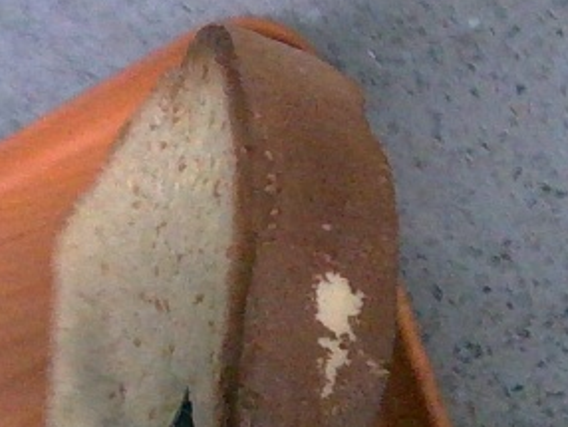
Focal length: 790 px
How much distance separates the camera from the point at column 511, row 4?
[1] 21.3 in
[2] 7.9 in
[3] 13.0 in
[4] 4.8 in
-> [2] 7.9 in
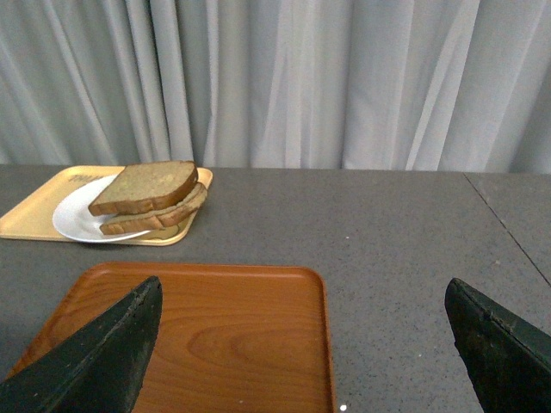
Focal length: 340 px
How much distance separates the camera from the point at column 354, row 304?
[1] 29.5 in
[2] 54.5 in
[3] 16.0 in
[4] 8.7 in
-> [3] 16.0 in
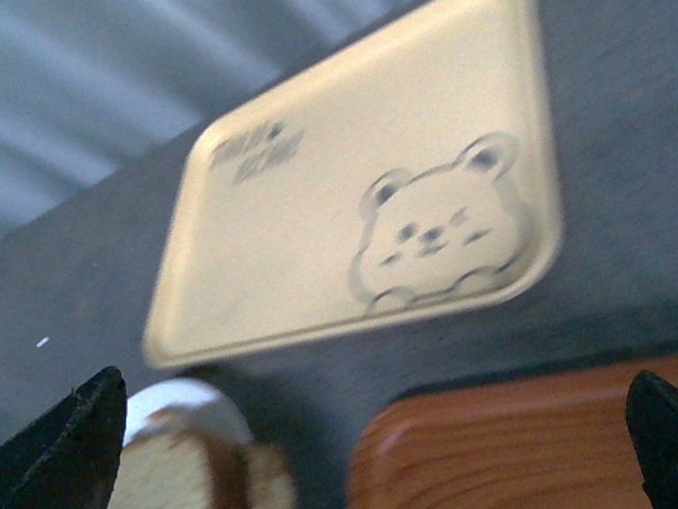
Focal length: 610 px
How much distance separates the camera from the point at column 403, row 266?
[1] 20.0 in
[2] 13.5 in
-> [2] 13.5 in
